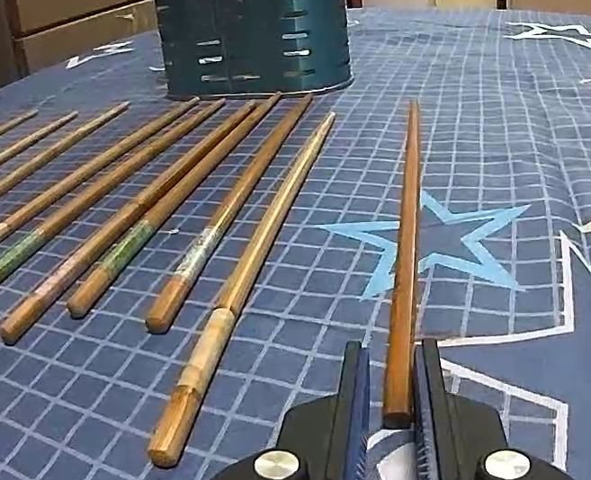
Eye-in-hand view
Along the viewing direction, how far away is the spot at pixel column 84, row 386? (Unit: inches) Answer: around 5.7 inches
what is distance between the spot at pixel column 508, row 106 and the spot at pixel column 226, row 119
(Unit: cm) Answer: around 17.2 centimetres
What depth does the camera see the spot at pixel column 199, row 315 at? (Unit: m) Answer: around 0.167 metres
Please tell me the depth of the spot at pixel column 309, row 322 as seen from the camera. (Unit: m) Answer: around 0.156 metres
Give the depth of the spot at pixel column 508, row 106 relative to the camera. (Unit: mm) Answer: around 298 millimetres
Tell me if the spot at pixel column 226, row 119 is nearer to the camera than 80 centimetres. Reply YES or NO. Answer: YES
